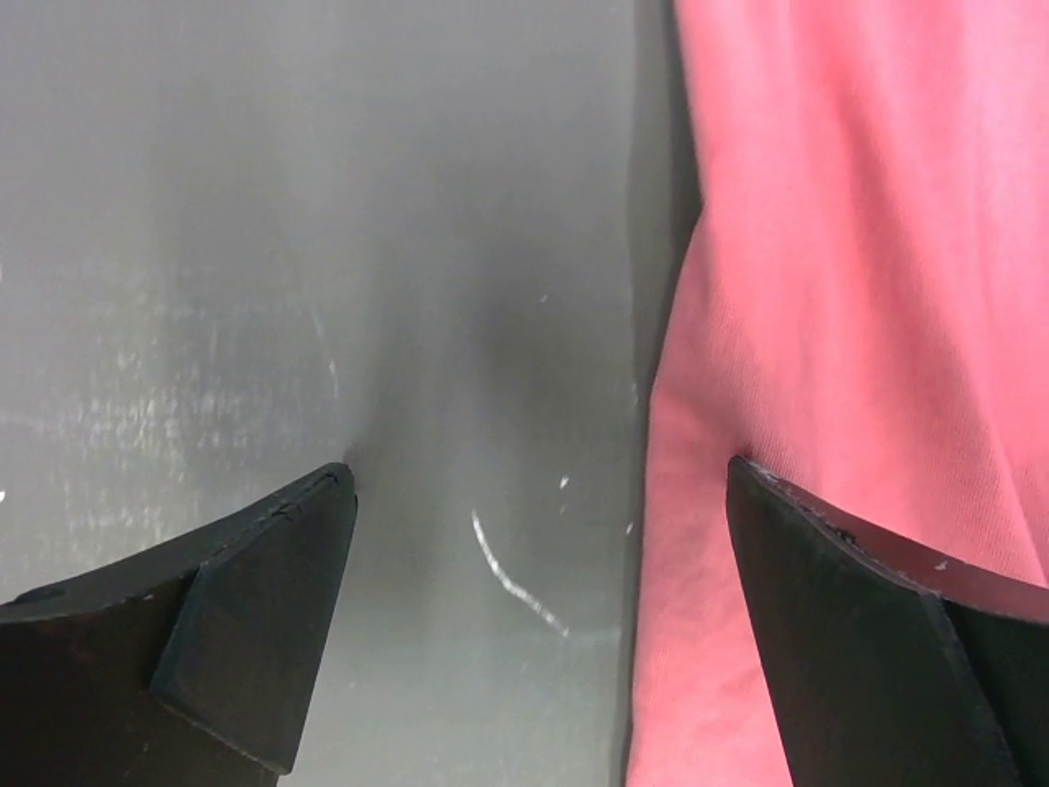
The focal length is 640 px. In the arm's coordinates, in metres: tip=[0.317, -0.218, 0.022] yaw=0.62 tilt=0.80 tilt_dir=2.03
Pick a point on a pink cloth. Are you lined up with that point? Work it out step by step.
Pink cloth: at (858, 343)
Spot straight below the gripper: (532, 470)
Offset right in the picture ~ 0.077 m
Offset up in the picture ~ 0.031 m
Picture right, in the arm's axes = (cos(yaw), sin(yaw)) = (cos(0.62), sin(0.62)) = (0.814, 0.581)
Picture up, in the arm's axes = (-sin(yaw), cos(yaw)) = (-0.581, 0.814)
Move = offset right * picture right + offset up * picture up = 0.077 * (0.814, 0.581) + 0.031 * (-0.581, 0.814) = (0.045, 0.070) m
New position = tip + move = (0.317, -0.218) + (0.045, 0.070) = (0.362, -0.148) m
Distance to move = sqrt(0.045**2 + 0.070**2) = 0.083 m
Lined up (within 0.02 m)? 0.083 >= 0.02, so no
